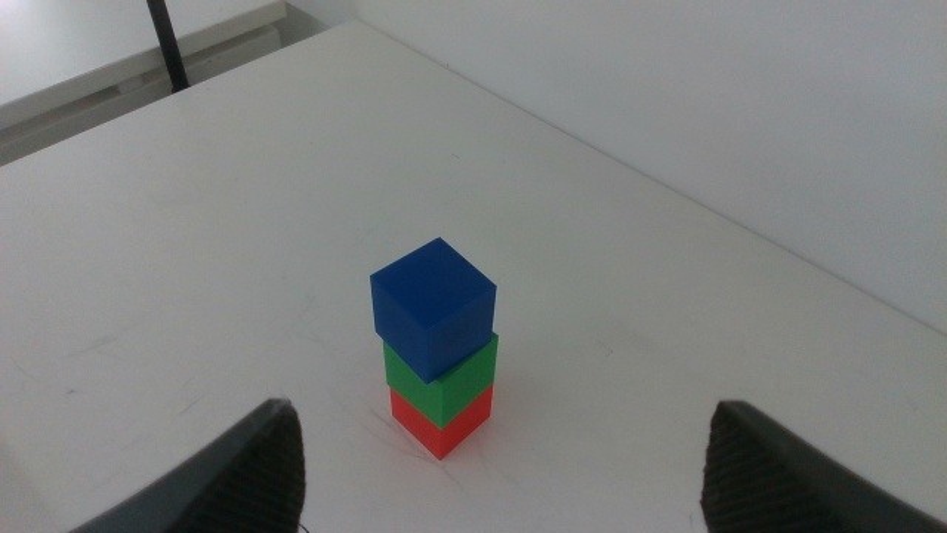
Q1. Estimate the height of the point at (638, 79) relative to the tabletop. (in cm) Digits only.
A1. 9.6

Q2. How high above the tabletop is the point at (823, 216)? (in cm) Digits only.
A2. 5.8

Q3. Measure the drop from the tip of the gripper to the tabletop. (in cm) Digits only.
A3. 32.8

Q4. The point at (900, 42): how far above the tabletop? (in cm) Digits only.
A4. 21.4

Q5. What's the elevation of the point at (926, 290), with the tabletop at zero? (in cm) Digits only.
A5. 4.0

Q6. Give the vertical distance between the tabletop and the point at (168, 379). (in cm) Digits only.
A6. 0.0

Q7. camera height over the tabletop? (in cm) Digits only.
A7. 43.7

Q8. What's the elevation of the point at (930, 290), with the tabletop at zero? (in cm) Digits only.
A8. 4.2

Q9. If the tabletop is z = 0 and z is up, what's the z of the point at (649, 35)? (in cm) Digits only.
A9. 14.0

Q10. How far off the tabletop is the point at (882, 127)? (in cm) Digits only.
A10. 15.2

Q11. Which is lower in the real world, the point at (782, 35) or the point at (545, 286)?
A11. point at (545, 286)

